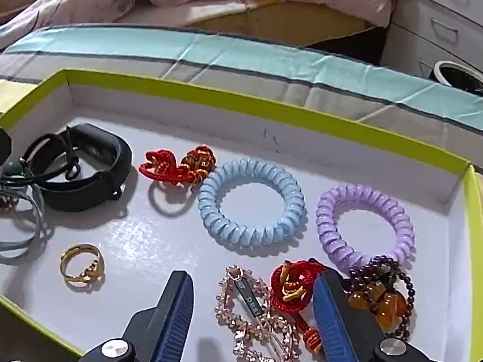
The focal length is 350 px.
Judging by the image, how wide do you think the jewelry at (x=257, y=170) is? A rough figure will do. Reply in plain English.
52 millimeters, roughly.
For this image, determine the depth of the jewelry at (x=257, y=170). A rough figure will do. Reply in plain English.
That's 190 millimeters.
